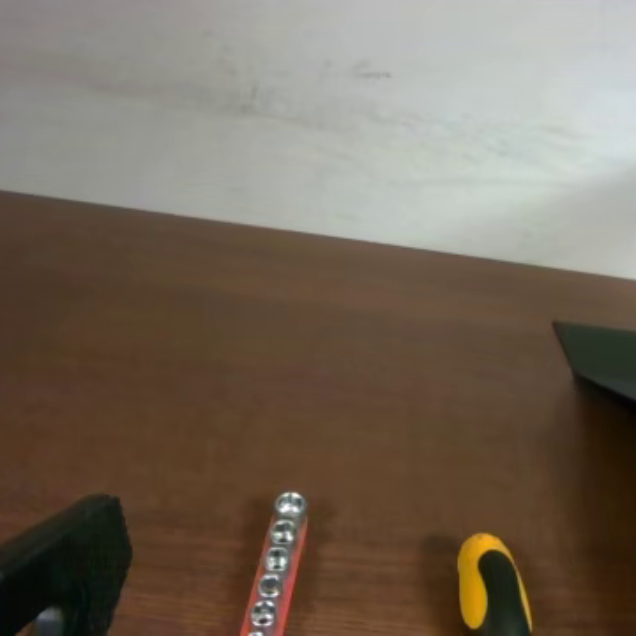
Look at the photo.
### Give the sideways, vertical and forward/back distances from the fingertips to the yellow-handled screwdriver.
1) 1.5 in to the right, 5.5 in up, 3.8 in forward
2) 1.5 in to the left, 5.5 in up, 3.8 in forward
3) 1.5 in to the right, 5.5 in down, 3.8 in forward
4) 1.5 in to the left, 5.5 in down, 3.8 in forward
3

